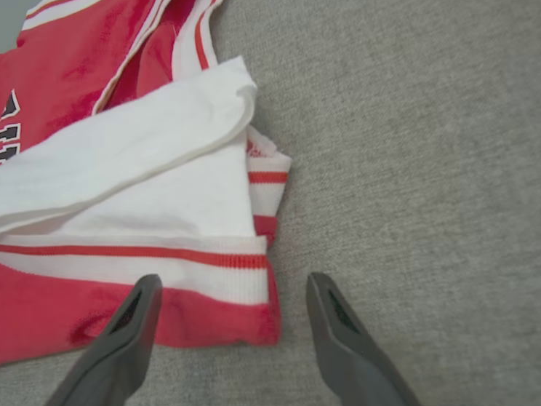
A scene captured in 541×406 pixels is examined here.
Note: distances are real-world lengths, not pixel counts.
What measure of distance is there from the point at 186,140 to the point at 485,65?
0.09 metres

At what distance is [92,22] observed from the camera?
19.1 cm

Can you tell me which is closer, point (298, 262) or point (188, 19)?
point (298, 262)

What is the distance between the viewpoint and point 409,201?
0.10 metres

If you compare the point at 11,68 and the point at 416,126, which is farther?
the point at 11,68

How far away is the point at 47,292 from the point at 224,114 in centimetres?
9.5

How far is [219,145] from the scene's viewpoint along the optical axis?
4.31 inches

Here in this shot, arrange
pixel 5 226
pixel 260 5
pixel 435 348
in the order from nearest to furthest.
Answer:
1. pixel 435 348
2. pixel 5 226
3. pixel 260 5

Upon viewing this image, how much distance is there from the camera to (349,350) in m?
0.07

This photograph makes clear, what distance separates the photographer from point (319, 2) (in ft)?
0.49

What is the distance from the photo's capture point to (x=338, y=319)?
82 mm

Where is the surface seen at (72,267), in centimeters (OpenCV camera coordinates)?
(-7.2, 2.3, 12.2)

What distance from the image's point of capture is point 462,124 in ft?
0.34

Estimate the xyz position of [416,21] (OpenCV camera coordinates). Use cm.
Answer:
(4.7, -5.9, 12.5)

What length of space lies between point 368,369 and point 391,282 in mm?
27

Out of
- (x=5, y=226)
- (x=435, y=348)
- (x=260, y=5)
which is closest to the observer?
(x=435, y=348)

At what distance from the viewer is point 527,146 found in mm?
94

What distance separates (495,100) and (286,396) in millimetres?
95

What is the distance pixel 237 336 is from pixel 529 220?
0.07 m

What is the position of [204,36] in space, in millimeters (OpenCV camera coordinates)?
(-29, -73, 158)

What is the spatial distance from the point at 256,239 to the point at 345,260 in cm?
2.4

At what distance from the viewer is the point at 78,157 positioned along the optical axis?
4.78 inches
